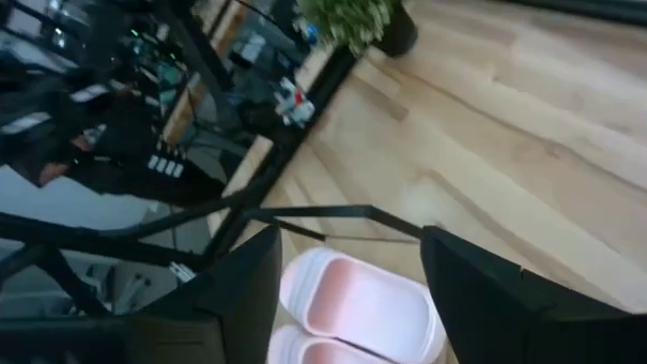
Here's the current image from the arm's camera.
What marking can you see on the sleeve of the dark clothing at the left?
White stripes
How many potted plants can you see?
One
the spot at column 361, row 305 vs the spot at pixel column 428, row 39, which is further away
spot at pixel column 428, row 39
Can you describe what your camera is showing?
Two pale pink, rounded tray-like items lie between dark gripper fingers on a light wooden surface, with a potted green plant near the top and someone in dark striped clothing at the left.
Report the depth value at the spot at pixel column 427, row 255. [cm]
10.4
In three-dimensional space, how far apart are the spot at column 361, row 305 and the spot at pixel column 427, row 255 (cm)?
32.9
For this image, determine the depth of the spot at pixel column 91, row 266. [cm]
355.5
